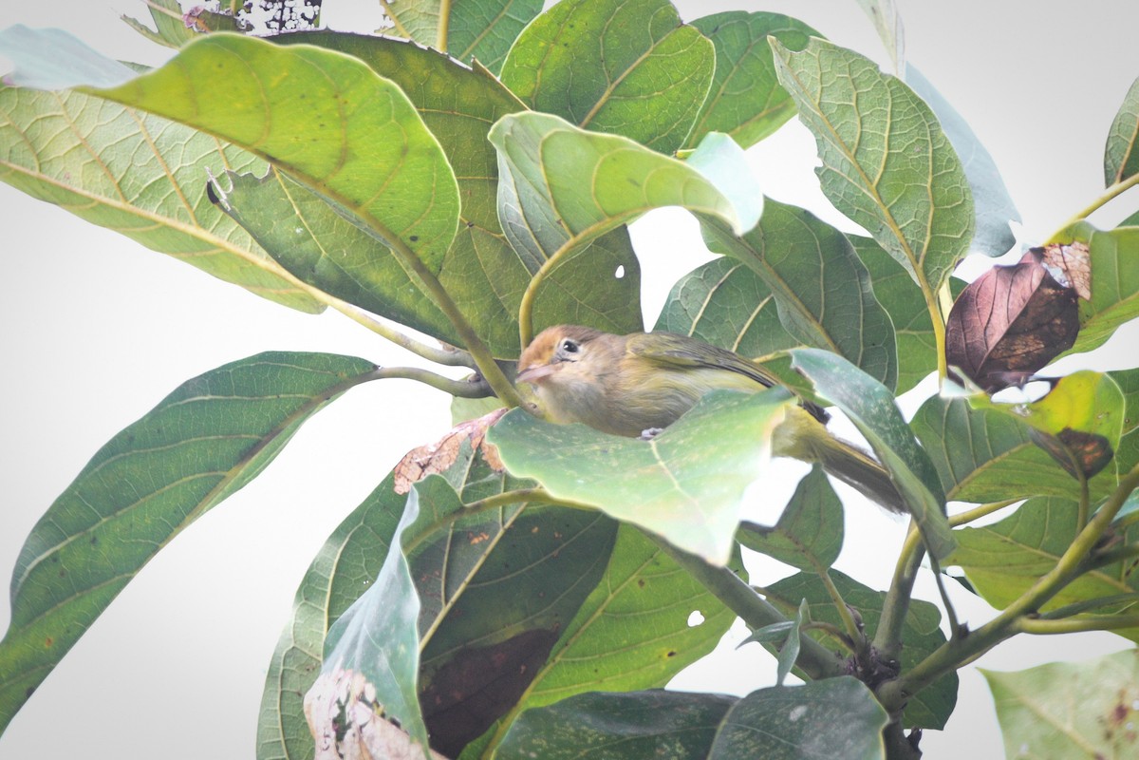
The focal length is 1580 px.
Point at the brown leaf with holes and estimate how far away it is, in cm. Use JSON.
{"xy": [1010, 324], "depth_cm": 45.1}
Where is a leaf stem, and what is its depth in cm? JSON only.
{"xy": [751, 609], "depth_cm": 45.7}
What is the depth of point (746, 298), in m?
0.54
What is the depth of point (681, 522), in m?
0.34
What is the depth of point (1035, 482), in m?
0.47
